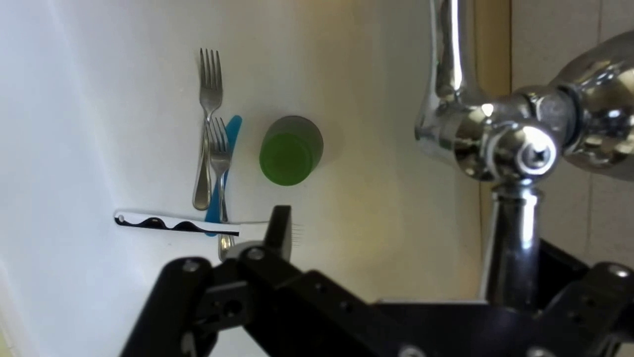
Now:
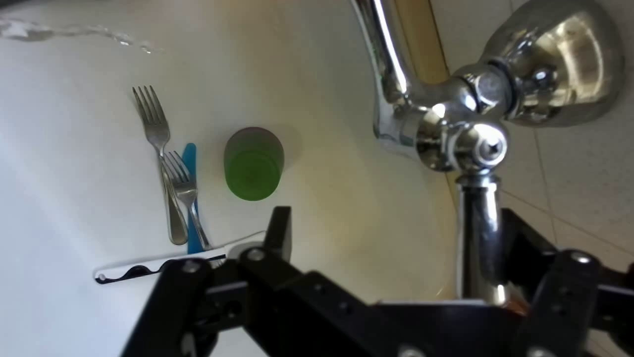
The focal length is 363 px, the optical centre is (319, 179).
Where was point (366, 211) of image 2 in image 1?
[388, 231]
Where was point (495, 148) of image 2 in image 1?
[541, 155]
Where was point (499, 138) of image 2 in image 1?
[547, 144]
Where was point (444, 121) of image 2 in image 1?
[489, 120]
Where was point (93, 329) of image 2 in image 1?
[99, 265]
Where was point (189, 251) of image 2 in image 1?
[207, 219]
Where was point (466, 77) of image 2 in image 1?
[529, 96]
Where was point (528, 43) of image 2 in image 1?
[608, 76]
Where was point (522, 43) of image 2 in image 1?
[602, 75]
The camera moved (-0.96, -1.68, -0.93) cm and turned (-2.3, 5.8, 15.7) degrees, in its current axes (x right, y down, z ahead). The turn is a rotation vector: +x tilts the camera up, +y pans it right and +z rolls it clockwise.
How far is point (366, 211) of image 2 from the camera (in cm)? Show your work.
Same point in image 1: (388, 231)
Lens distortion: small
Without the rotation = (388, 231) rotated by (2.3, -5.8, -15.7) degrees = (360, 200)
Disparity in y = 200 − 211 = -11 px
Pixels from centre = 200 − 179 = 21 px
Depth = (focal length × move down − pixels from centre × move ahead) / disparity = (363 × (-1.68) − 21 × (-0.93)) / (-11) = (-609.84 − (-19.53)) / (-11) = -590.31 / (-11) = 53.7 cm
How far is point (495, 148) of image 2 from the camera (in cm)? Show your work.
Same point in image 1: (541, 155)
Lens distortion: small
Without the rotation = (541, 155) rotated by (2.3, -5.8, -15.7) degrees = (479, 90)
Disparity in y = 90 − 148 = -58 px
Pixels from centre = 90 − 179 = -89 px
Depth = (focal length × move down − pixels from centre × move ahead) / disparity = (363 × (-1.68) − (-89) × (-0.93)) / (-58) = (-609.84 − 82.77) / (-58) = -692.61 / (-58) = 11.9 cm
